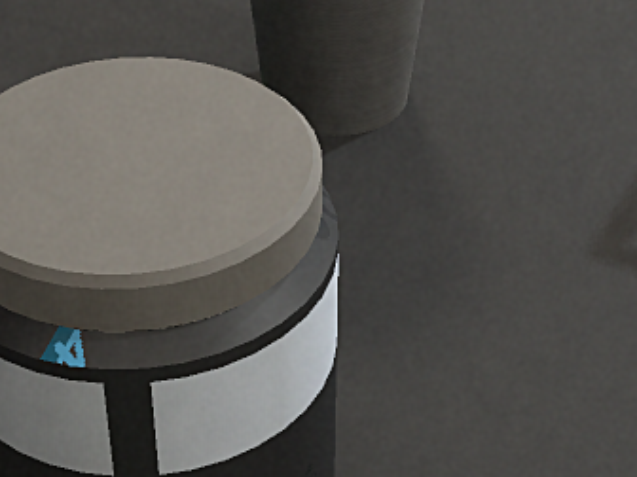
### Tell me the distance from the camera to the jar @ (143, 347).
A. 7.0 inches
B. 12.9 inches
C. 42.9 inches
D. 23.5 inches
B

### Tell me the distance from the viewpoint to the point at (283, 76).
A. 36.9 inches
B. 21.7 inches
B

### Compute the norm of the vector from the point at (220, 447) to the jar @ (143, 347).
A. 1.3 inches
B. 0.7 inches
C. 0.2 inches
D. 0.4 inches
A

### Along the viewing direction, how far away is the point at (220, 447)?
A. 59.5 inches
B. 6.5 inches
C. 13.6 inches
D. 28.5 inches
C

